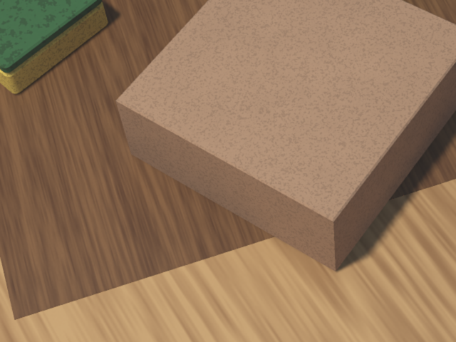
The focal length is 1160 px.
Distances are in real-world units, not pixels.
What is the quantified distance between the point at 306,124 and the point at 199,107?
5.0cm

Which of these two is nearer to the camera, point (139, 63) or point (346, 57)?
point (346, 57)

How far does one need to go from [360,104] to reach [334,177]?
4.1 cm

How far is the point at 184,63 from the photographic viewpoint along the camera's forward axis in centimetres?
54.4

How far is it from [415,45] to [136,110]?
13.2 cm

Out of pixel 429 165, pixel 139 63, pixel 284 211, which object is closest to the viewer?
pixel 284 211

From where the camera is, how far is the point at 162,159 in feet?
1.817

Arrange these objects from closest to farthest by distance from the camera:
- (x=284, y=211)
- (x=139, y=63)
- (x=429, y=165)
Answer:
(x=284, y=211)
(x=429, y=165)
(x=139, y=63)

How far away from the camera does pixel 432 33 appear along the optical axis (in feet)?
1.772

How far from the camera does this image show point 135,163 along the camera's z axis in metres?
0.571

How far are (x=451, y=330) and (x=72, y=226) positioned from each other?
0.184m

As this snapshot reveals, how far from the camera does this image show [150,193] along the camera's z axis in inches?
22.07

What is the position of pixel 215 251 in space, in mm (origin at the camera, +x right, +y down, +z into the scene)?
(-6, 38, 539)

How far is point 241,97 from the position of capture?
1.739ft

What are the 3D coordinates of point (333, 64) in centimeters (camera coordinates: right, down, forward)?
(4.8, -4.9, 53.6)

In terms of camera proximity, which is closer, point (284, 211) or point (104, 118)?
point (284, 211)

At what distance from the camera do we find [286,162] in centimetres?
50.8

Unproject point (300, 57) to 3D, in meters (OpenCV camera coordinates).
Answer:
(0.034, -0.053, 0.540)

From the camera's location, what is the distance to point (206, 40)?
551 mm

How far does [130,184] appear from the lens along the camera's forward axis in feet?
1.852

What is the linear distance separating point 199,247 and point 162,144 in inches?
2.01
